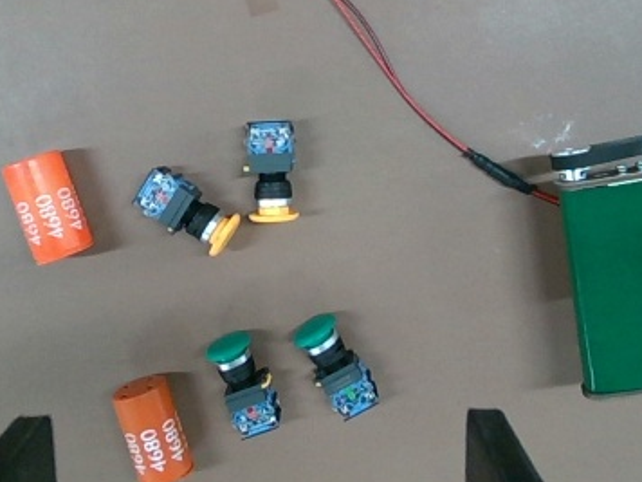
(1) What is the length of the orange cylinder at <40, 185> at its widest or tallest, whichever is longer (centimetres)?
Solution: 8.1
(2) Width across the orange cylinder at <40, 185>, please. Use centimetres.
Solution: 4.5
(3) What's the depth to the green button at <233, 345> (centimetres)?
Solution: 55.1
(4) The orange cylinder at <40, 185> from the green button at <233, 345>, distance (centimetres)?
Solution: 19.3
